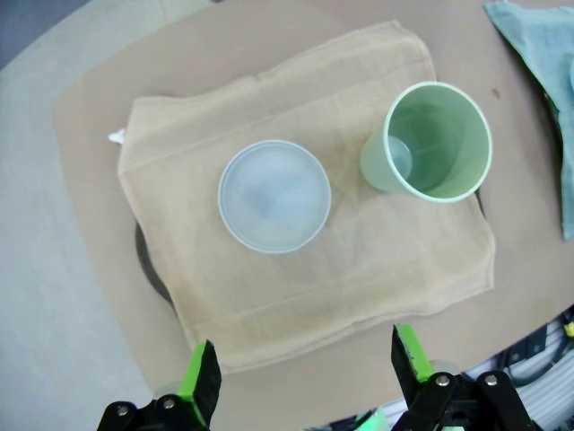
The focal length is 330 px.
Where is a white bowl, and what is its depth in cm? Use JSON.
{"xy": [275, 197], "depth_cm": 35.1}
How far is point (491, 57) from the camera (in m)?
0.375
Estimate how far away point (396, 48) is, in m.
0.356
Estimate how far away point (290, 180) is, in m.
0.348
